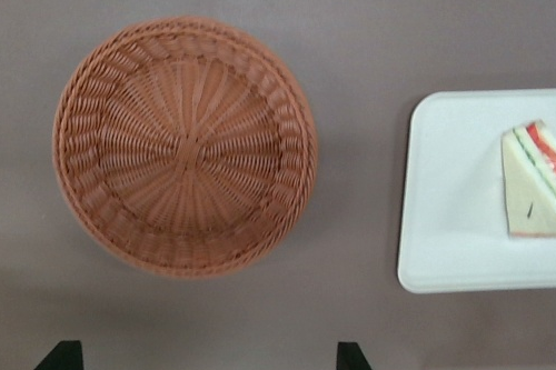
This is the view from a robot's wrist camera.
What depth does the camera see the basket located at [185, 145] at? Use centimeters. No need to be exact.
51
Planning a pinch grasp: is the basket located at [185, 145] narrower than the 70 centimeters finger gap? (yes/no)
yes
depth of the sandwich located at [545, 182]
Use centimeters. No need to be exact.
49
